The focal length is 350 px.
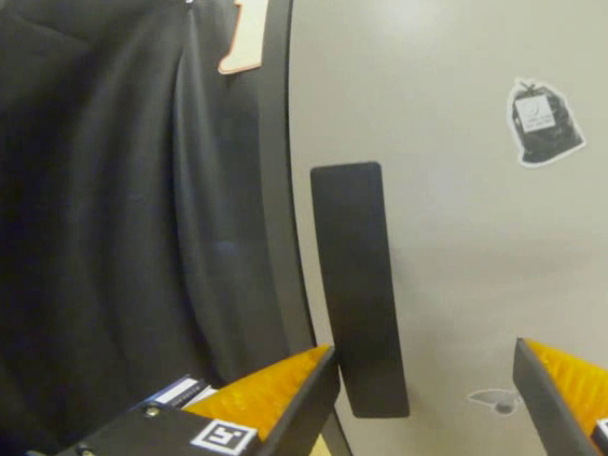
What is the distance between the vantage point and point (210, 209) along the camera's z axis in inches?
31.07

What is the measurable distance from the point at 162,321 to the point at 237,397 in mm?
712

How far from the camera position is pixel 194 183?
795 millimetres

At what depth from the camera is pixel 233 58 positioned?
2.616 ft

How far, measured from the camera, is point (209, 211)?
2.592ft

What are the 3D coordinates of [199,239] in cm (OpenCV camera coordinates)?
(-24.1, 3.2, 78.7)

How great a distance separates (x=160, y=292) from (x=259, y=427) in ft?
2.391

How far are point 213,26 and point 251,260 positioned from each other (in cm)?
71.3

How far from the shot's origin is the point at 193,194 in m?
0.792

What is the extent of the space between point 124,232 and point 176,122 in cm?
31.5

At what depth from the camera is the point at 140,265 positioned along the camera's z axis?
718 millimetres

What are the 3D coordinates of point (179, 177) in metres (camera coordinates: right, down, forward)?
(-0.301, -0.126, 0.793)

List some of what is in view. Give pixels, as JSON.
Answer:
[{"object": "shoe cabinet door", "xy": [549, 239]}, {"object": "tall black handle", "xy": [360, 288]}]

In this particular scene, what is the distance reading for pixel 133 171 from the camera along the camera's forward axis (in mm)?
723

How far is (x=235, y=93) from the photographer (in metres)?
0.790
